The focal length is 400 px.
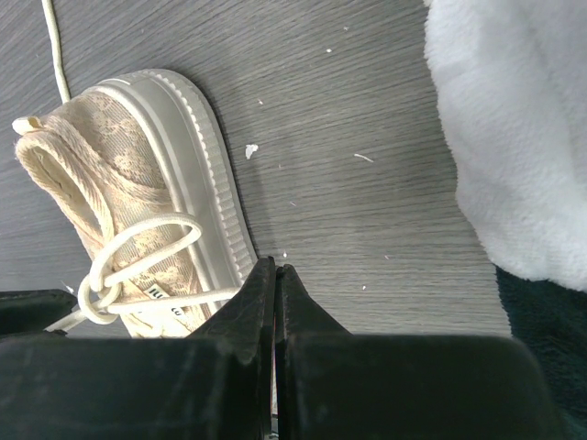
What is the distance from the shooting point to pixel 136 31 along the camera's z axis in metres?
0.23

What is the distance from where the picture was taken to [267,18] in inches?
7.37

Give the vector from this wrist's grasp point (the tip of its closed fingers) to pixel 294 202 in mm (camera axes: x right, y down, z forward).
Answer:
(7, -30, 67)

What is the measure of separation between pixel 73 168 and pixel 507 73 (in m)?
0.17

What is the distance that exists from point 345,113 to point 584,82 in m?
0.12

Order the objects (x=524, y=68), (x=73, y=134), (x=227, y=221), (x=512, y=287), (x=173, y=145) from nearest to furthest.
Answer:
(x=524, y=68) < (x=512, y=287) < (x=73, y=134) < (x=173, y=145) < (x=227, y=221)

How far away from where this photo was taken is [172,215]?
19.3cm

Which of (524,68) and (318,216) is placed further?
(318,216)

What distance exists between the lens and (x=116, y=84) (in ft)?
0.64

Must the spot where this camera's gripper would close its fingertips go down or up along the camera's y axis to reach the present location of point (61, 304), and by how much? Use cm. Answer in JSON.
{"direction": "down", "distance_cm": 2.5}

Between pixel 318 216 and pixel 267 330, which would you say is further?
pixel 318 216

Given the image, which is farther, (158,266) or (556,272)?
(158,266)

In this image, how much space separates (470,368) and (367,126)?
0.523 feet

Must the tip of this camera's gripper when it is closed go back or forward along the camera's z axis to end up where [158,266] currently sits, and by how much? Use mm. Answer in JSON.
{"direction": "forward", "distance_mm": 49}

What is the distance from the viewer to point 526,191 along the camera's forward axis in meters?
0.08

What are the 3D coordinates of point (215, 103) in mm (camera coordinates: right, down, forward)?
(-43, -65, 219)

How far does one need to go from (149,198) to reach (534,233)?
157 millimetres

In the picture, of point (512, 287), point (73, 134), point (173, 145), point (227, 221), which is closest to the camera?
point (512, 287)

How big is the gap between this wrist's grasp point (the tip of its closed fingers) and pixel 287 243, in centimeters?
8.0

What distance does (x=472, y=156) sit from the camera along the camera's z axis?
0.305 feet

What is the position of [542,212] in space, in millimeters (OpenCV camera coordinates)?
(51, -2, 82)

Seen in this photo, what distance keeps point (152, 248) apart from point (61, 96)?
163mm

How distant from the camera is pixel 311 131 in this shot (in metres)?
0.20

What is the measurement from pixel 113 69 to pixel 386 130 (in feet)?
0.59

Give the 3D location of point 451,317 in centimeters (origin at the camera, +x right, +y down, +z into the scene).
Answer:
(7.7, 4.8, 19.5)

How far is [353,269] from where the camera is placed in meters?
0.21

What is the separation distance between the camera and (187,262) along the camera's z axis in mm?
204
